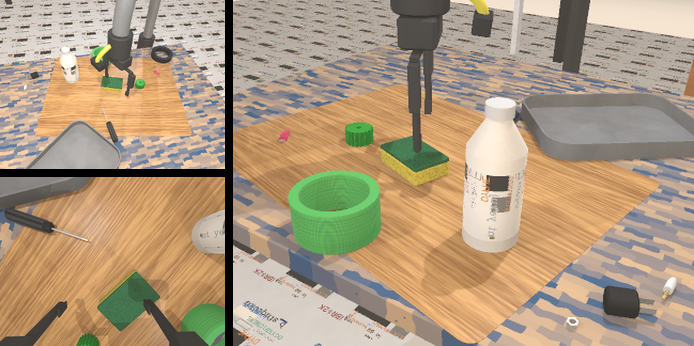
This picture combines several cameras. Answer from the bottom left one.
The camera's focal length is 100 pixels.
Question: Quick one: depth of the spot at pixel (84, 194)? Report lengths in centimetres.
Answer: 17.7 centimetres

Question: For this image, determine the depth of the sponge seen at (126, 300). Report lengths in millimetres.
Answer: 165 millimetres

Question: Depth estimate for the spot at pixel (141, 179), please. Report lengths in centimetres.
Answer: 17.3 centimetres

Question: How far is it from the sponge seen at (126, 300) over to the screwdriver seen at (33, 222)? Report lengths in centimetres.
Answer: 19.2 centimetres

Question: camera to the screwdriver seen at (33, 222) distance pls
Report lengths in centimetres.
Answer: 16.3 centimetres

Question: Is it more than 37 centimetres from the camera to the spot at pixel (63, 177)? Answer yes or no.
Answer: no

